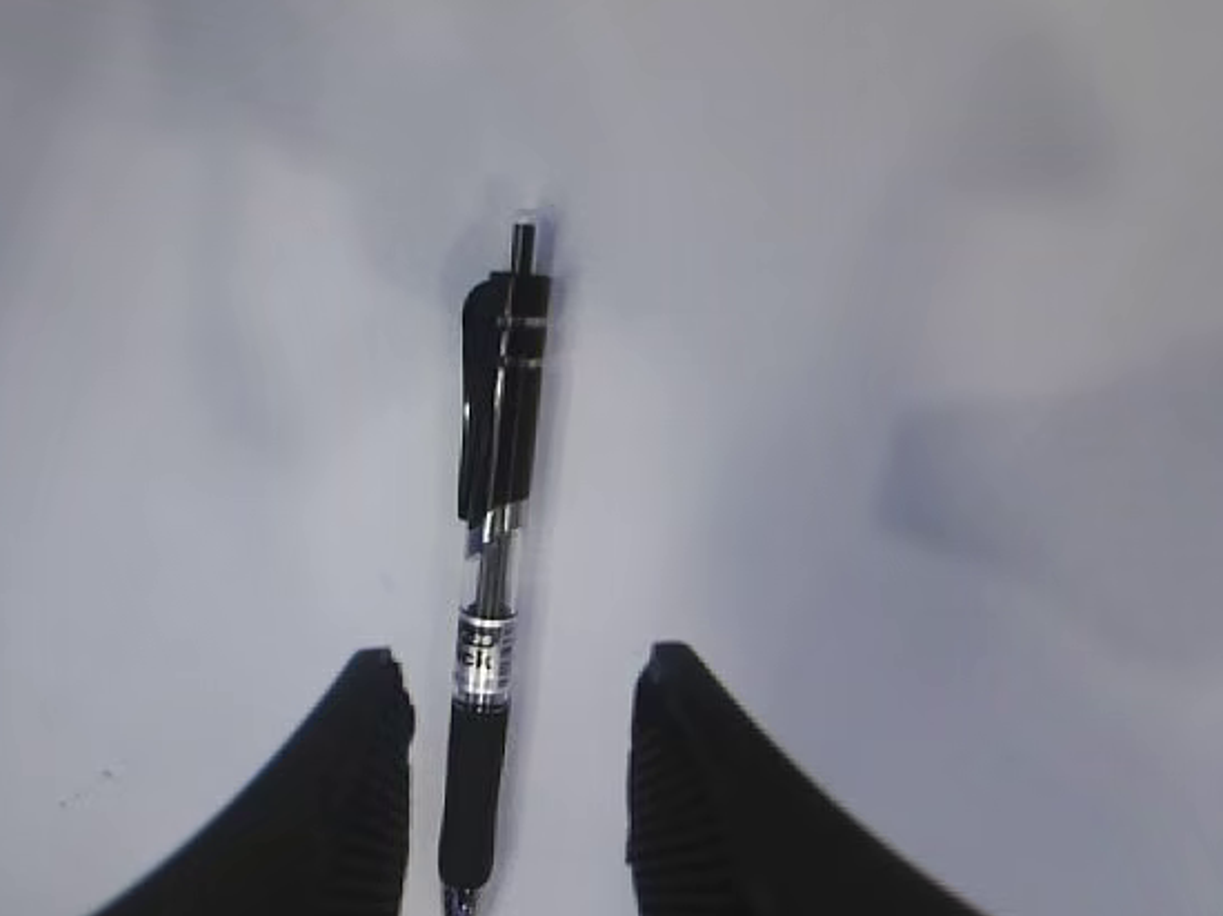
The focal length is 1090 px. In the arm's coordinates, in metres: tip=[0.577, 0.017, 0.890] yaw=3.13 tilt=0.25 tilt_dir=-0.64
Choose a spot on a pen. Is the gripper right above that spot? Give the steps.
Pen: pixel (505, 312)
Where the gripper would land: (600, 447)
Gap right in the image ~ -0.017 m
Gap up in the image ~ 0.027 m
Image right, in the arm's axes = (cos(yaw), sin(yaw)) = (cos(3.13), sin(3.13)) = (-1.000, 0.012)
Image up, in the arm's axes = (-sin(yaw), cos(yaw)) = (-0.012, -1.000)
Move = gap right * image right + gap up * image up = -0.017 * (-1.000, 0.012) + 0.027 * (-0.012, -1.000) = (0.017, -0.027) m
Goal = tip + move = (0.577, 0.017) + (0.017, -0.027) = (0.594, -0.010) m
Distance to move = sqrt(0.017**2 + (-0.027)**2) = 0.032 m
Lined up (within 0.02 m)? 0.032 >= 0.02, so no
